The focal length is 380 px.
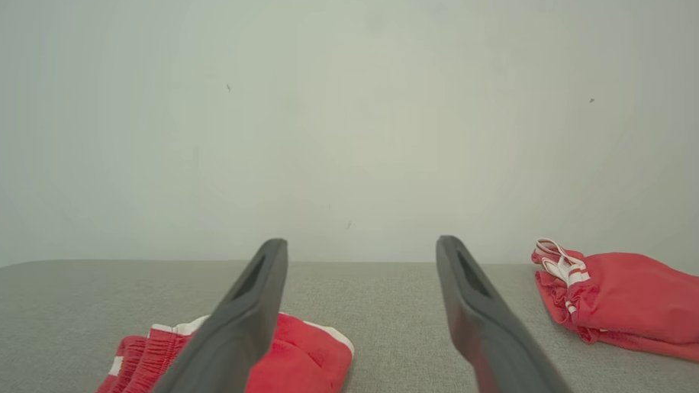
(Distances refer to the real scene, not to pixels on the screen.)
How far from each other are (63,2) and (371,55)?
0.544 m

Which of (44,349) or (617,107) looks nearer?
(44,349)

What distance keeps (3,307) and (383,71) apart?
58.4cm

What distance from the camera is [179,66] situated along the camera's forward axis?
0.683 meters

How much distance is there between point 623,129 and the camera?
0.562 meters

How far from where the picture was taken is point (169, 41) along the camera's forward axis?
2.219 ft

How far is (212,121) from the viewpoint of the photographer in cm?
69.3

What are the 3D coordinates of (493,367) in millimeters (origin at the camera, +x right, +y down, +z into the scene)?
(27, 32, 66)

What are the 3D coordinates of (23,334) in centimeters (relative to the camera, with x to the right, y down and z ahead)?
(-32.1, 13.5, 36.7)

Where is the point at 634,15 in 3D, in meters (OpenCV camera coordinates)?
(0.406, -0.259, 0.528)

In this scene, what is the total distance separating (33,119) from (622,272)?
1.004 metres

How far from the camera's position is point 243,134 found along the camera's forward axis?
27.09 inches

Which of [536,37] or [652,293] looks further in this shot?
[536,37]

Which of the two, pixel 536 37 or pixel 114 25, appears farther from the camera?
pixel 114 25

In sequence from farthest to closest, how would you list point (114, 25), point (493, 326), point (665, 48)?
point (114, 25)
point (665, 48)
point (493, 326)

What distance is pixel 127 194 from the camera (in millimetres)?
760

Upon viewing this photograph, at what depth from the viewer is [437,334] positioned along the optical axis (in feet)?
1.082

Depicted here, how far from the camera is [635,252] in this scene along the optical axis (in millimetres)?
594

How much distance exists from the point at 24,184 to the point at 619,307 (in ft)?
3.408

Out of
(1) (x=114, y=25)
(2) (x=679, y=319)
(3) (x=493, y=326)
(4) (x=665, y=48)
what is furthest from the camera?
(1) (x=114, y=25)

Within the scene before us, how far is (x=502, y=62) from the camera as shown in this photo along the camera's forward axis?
1.899ft

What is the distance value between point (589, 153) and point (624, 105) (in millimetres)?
83

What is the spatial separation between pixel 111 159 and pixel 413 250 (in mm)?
596
